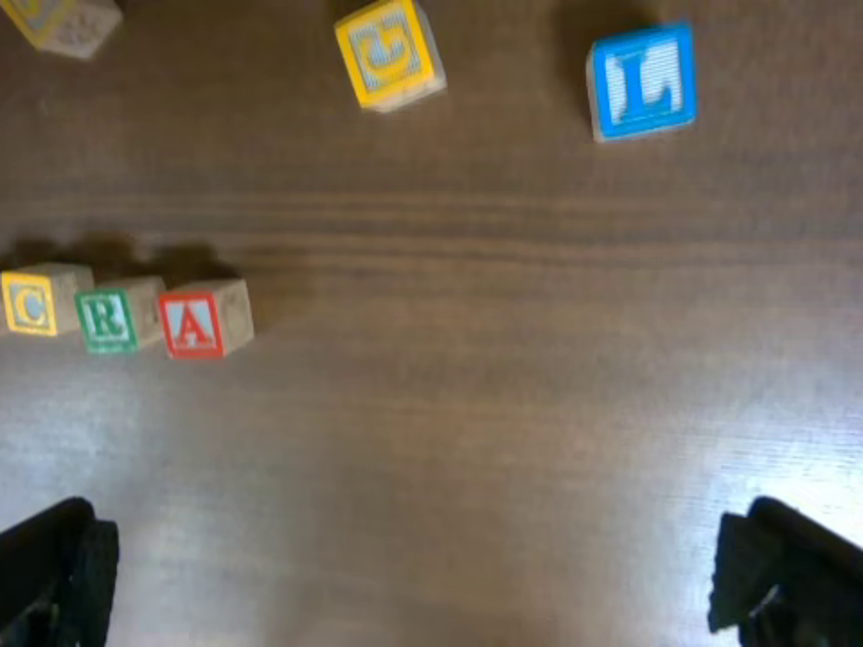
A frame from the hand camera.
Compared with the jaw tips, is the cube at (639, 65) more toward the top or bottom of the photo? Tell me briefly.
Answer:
The cube at (639, 65) is closer to the top edge than the jaw tips.
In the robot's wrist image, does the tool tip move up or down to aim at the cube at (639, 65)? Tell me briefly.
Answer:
Direction: up.
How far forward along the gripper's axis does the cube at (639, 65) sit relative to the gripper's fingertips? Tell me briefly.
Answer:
142 mm along the approach axis.
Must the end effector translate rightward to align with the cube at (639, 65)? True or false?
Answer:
true
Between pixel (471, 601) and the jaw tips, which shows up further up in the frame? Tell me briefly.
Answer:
In the frame, the jaw tips appear further up.
